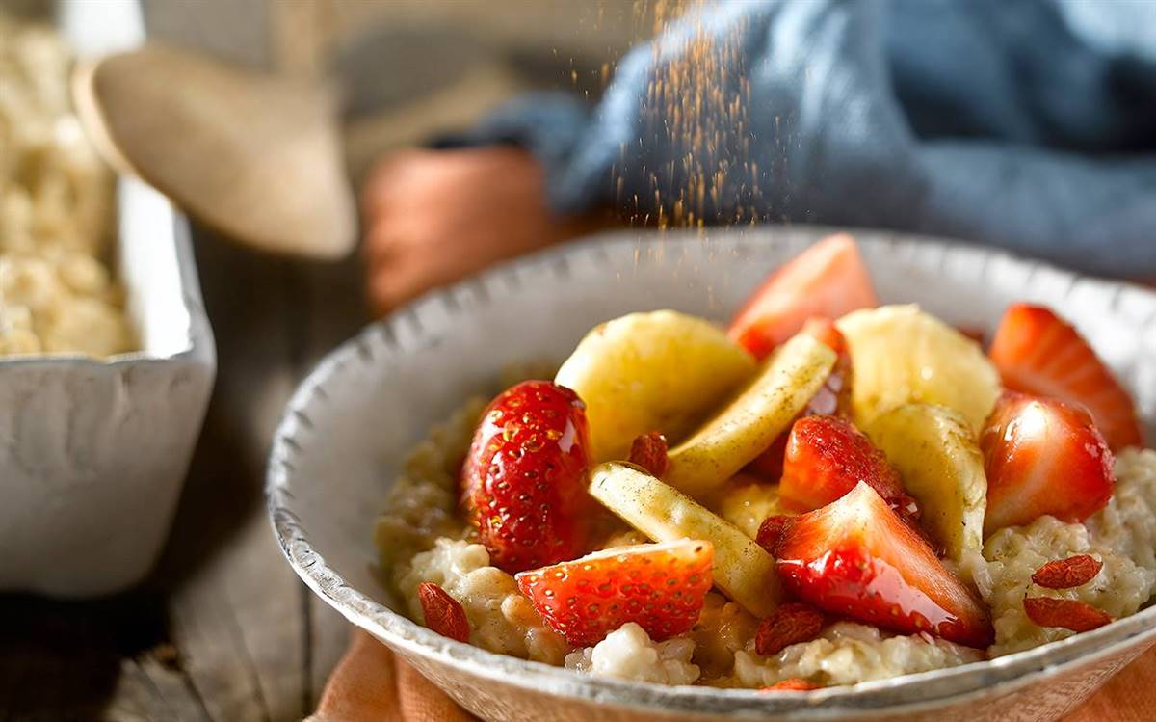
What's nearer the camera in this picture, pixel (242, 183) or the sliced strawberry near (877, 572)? The sliced strawberry near (877, 572).
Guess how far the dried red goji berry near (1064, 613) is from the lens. 31.6 cm.
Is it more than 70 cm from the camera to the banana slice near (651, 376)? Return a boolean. False
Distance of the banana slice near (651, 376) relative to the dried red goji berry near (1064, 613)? 9.5 cm.
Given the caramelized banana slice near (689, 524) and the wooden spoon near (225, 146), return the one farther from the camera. The wooden spoon.
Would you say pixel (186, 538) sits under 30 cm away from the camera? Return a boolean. False
